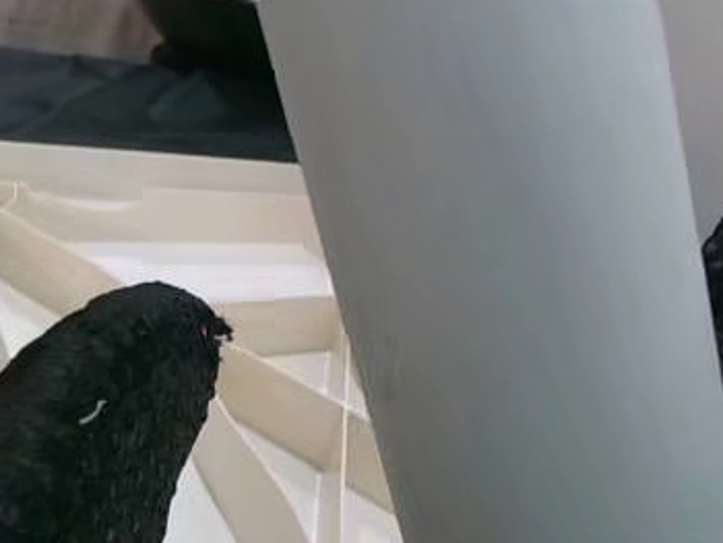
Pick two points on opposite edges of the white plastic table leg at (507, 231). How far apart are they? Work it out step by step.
True size ≈ 3.6 cm
Opposite edges: (326, 262), (691, 201)
Apparent size = sqrt((691 - 326)^2 + (262 - 201)^2) = 370 px
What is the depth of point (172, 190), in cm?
47.1
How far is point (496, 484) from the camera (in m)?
0.07
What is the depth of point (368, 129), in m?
0.07
